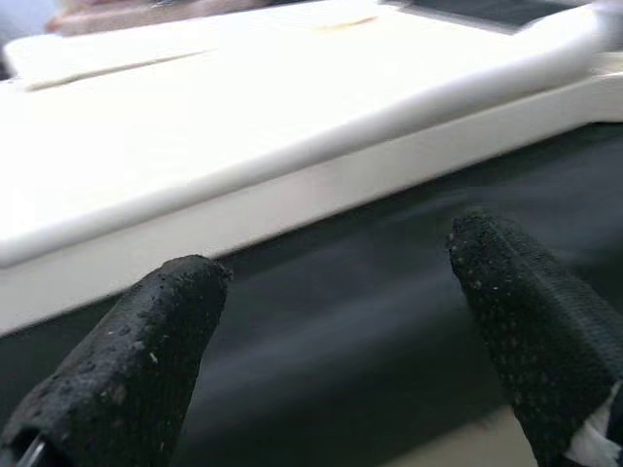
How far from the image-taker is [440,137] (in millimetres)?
243

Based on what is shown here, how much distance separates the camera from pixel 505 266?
0.250 ft

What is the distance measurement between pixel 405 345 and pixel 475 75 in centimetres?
16.2

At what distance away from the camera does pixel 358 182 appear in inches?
9.33

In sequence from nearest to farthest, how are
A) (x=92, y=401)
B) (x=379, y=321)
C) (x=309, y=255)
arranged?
(x=92, y=401) < (x=379, y=321) < (x=309, y=255)

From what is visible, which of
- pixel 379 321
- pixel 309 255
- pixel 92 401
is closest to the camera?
pixel 92 401

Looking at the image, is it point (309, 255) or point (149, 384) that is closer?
point (149, 384)

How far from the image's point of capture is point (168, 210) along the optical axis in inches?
7.73

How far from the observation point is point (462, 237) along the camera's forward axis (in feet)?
0.311

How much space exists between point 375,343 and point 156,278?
4.96 inches

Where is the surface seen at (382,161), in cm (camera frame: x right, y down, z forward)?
(4.2, -4.2, 23.6)

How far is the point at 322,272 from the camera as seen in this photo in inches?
8.33

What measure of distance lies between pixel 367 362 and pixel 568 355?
12.6 cm

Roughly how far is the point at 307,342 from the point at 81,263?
0.113 metres

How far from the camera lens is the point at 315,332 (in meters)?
0.186

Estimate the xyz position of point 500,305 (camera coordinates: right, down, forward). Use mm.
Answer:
(37, 14, 77)

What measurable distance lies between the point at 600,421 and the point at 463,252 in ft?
0.145

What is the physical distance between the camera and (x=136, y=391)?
6.0cm

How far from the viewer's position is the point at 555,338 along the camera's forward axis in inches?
2.46

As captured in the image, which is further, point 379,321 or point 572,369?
point 379,321

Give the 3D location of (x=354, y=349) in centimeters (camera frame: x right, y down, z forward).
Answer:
(2.0, 5.2, 17.9)

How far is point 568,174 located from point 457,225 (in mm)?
205

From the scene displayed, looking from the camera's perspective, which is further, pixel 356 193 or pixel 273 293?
pixel 356 193
